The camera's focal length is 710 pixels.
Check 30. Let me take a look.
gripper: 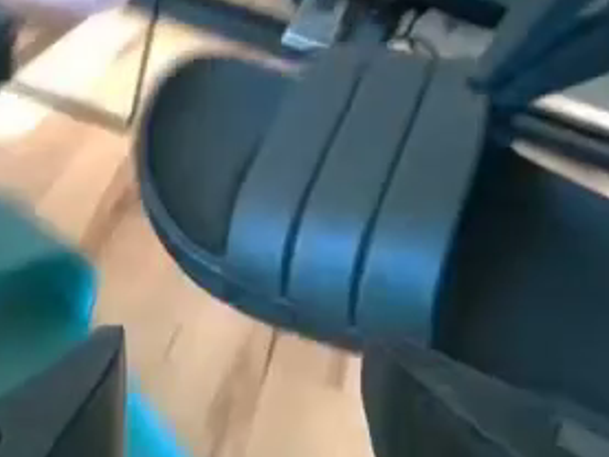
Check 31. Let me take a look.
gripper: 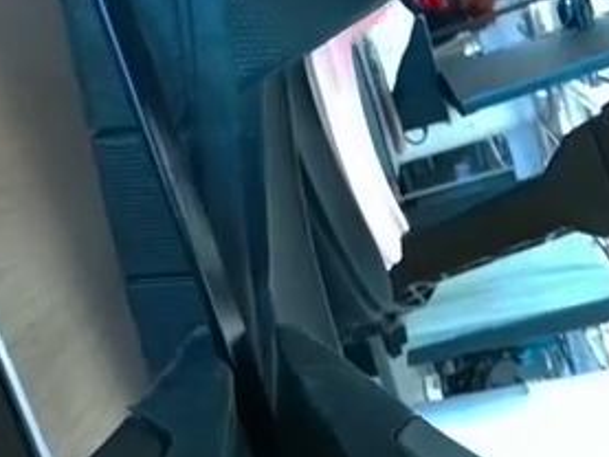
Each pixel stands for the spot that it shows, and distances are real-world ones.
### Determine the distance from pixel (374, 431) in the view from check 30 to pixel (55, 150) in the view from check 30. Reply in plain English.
Measured in 3D, the distance from pixel (374, 431) in the view from check 30 to pixel (55, 150) in the view from check 30 is 427 millimetres.

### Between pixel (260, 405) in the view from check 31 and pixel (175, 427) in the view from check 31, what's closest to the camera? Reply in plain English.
Between pixel (260, 405) in the view from check 31 and pixel (175, 427) in the view from check 31, the one more in the foreground is pixel (175, 427) in the view from check 31.

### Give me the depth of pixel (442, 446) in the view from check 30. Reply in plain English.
The z-distance from the camera to pixel (442, 446) in the view from check 30 is 83 millimetres.

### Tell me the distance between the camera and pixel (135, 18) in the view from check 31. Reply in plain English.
Pixel (135, 18) in the view from check 31 has a depth from the camera of 109 millimetres.

